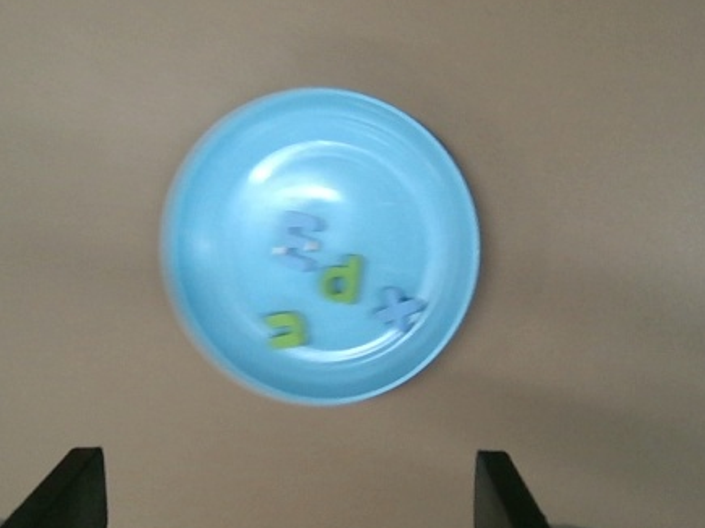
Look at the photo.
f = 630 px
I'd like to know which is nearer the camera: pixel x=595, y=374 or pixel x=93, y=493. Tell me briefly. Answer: It looks like pixel x=93, y=493 is nearer.
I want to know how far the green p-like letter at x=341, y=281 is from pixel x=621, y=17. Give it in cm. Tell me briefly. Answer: About 23.8 cm.
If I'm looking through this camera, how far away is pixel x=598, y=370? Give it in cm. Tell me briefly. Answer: I'd say 40.7 cm.
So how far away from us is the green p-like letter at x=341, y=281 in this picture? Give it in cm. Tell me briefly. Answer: 41.2 cm or so.
